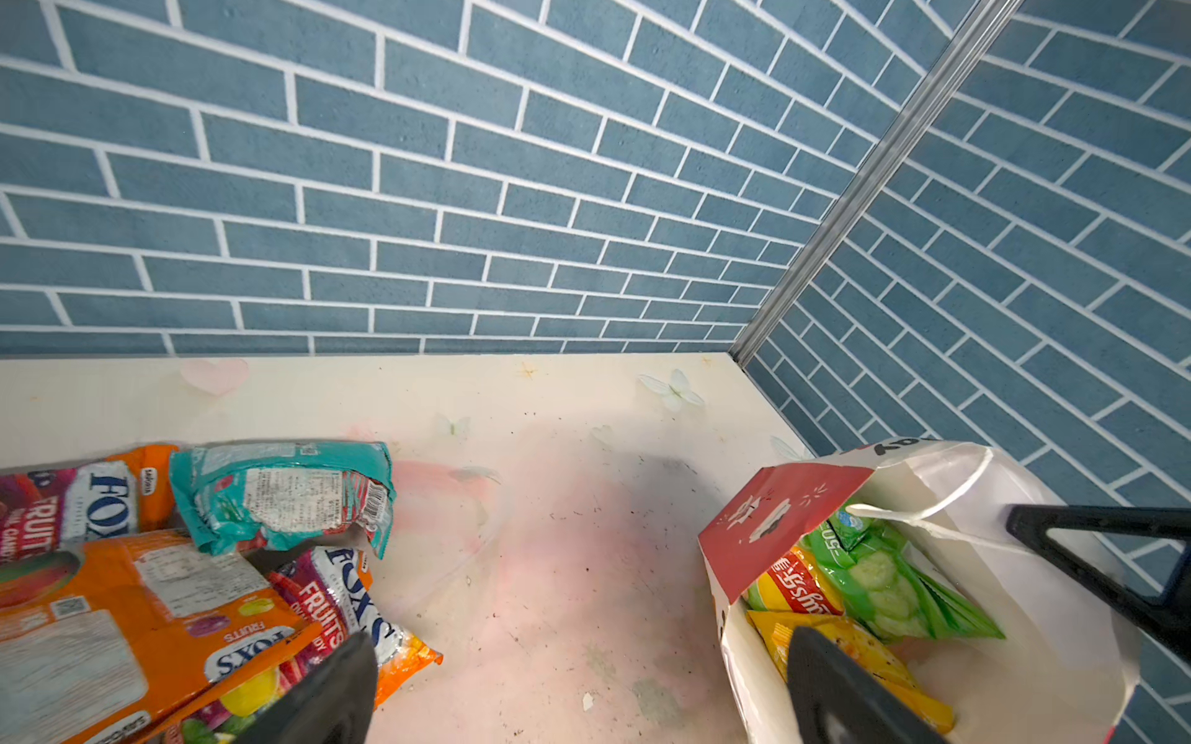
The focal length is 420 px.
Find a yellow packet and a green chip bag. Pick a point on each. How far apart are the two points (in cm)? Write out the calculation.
Yellow packet: at (775, 626), depth ≈ 30.6 cm
Green chip bag: at (903, 606), depth ≈ 28.8 cm
Offset in the image plane ≈ 8.4 cm
Depth offset = 30.6 − 28.8 = 1.8 cm
Total distance = √(offset in the image plane² + depth offset²) = √(8.4² + 1.8²) = 8.6 cm
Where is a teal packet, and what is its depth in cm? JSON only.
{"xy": [262, 494], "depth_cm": 29.2}
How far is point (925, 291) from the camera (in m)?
0.626
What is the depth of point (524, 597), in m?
0.380
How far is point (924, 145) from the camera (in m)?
0.614
